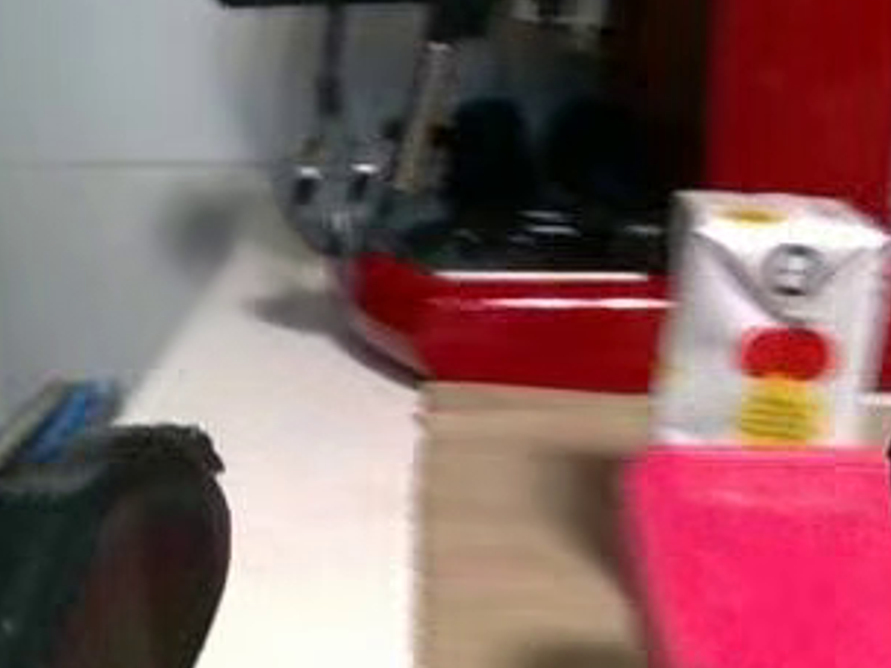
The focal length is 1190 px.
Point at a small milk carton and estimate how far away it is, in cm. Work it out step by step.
Location: (784, 276)
Edges: (673, 312), (879, 338)
Apparent size = sqrt((879 - 673)^2 + (338 - 312)^2) = 208 px
Real size ≈ 4.5 cm
Distance from the camera = focal length * real size / apparent size = 1190 * 4.5 / 208 = 25.7 cm
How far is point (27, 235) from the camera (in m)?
0.636
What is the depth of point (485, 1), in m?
0.430
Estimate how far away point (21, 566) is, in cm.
6.9
